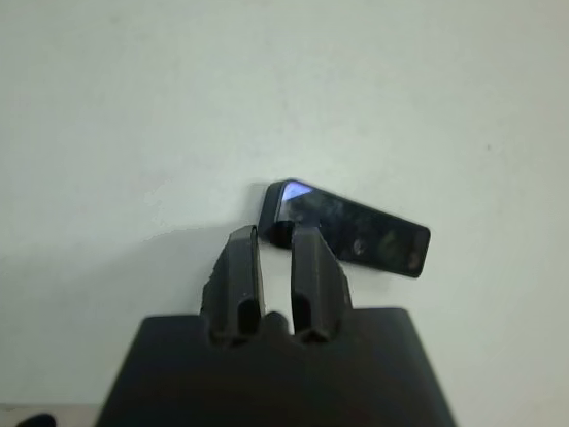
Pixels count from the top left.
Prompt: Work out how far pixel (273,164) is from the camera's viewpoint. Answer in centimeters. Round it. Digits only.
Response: 13

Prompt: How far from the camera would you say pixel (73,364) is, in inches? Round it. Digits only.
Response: 4

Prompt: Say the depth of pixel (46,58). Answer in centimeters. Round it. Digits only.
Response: 9

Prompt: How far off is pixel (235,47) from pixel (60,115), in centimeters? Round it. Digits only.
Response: 6

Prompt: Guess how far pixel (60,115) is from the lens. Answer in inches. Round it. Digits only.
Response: 4

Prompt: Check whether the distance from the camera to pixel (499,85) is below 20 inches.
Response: yes

